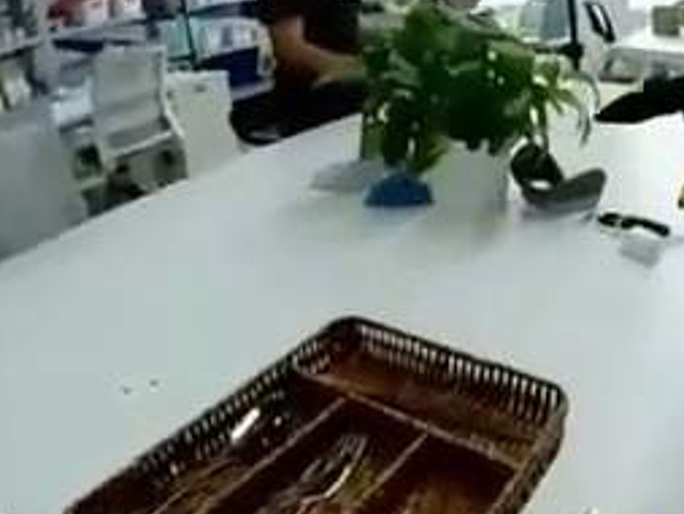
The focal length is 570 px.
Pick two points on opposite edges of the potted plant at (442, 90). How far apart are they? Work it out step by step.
Physical span ≈ 28.1 cm
Edges: (366, 35), (515, 144)
Span in the image = √((515 − 366)² + (144 − 35)²) = 185 px
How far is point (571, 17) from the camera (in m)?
1.891
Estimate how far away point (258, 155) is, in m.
1.345
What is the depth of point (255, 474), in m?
0.411
